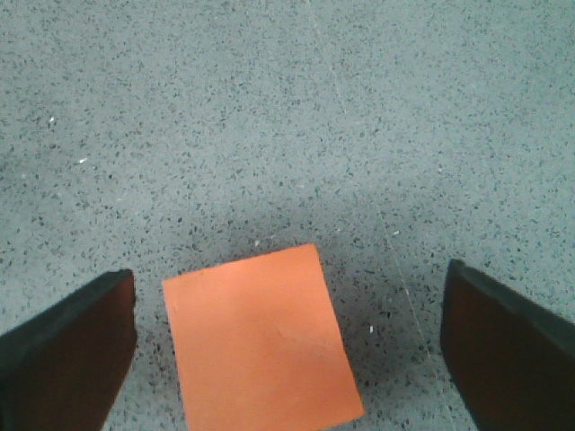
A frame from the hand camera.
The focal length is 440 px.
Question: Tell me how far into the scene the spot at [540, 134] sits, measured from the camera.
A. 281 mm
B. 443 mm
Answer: A. 281 mm

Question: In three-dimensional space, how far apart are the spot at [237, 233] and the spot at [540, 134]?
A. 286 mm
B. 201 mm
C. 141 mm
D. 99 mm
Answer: B. 201 mm

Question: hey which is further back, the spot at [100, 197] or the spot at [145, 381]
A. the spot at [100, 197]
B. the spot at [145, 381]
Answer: A. the spot at [100, 197]

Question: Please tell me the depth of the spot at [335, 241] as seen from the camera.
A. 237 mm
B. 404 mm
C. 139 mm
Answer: A. 237 mm

